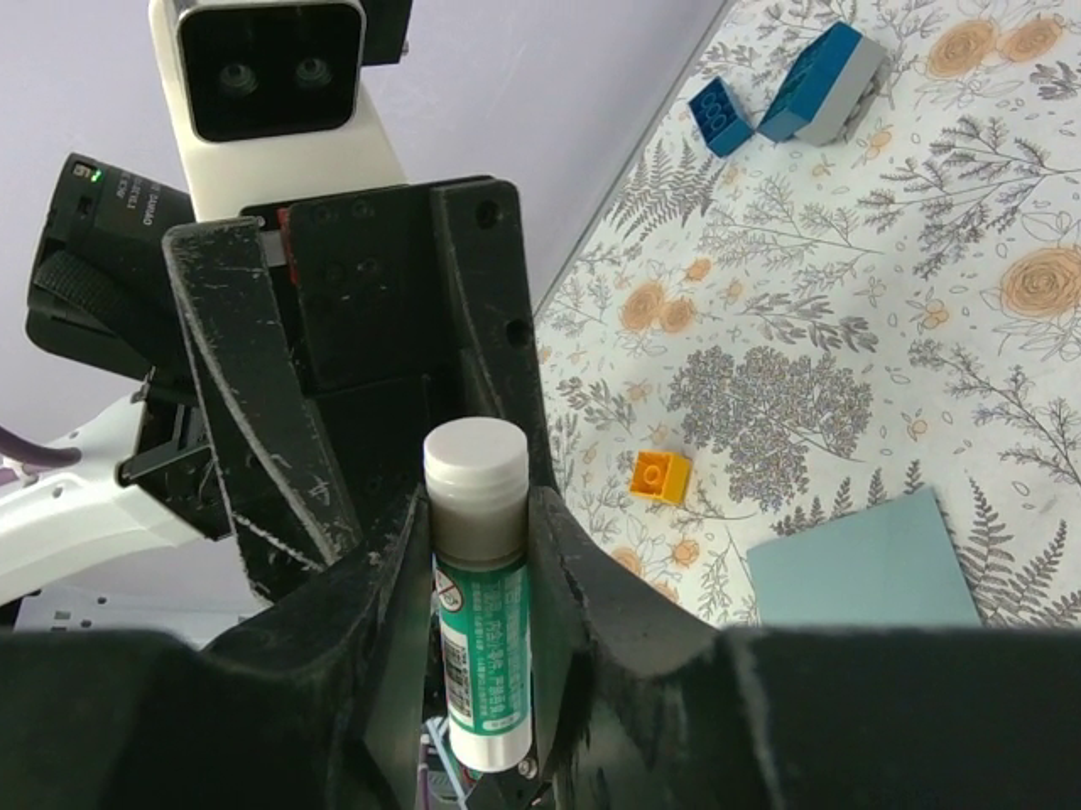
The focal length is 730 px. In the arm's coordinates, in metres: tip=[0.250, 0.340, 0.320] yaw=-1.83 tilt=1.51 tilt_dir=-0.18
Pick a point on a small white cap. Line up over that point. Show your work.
Small white cap: at (473, 451)
Going straight down, the gripper lands at: (1036, 710)
Gap right in the image ≈ 0.013 m, after correcting for the viewing angle (in raw pixels, the point is left of the landing spot)
Gap up in the image ≈ 0.001 m
Image right, in the arm's axes = (cos(yaw), sin(yaw)) = (cos(-1.83), sin(-1.83)) = (-0.256, -0.967)
Image up, in the arm's axes = (-sin(yaw), cos(yaw)) = (0.967, -0.256)
Move = gap right × image right + gap up × image up = 0.013 × (-0.256, -0.967) + 0.001 × (0.967, -0.256) = (-0.002, -0.013) m
New position = tip + move = (0.250, 0.340) + (-0.002, -0.013) = (0.248, 0.327) m
Length of the move = √((-0.002)² + (-0.013)²) = 0.013 m
Already lined up (within 0.02 m)? 0.013 < 0.02, so yes
